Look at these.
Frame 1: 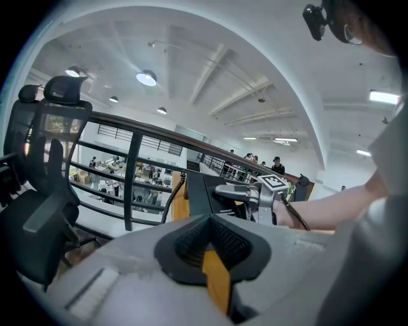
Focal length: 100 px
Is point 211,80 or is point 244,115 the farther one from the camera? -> point 244,115
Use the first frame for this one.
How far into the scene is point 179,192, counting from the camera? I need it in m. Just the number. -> 0.35
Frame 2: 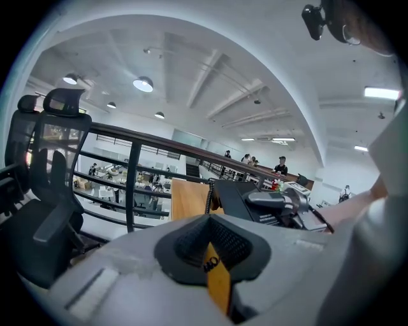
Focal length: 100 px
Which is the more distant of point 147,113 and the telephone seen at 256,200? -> point 147,113
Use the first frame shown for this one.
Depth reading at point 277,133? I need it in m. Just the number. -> 4.13
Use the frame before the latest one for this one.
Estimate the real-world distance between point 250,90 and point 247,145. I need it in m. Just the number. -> 3.73
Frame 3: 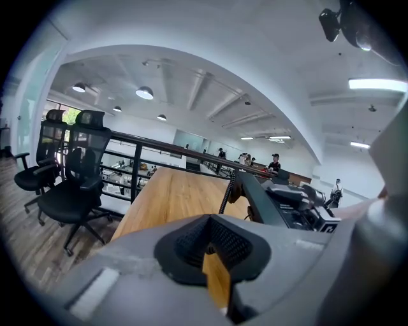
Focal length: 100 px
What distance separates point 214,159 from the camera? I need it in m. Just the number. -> 1.16
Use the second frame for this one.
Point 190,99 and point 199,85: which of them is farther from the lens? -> point 190,99
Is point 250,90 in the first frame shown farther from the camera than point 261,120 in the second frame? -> No
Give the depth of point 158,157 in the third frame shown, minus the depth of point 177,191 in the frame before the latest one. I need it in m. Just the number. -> 4.83
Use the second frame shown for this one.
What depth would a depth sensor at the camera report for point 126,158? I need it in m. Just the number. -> 4.23
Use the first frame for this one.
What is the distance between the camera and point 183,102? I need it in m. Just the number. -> 4.64
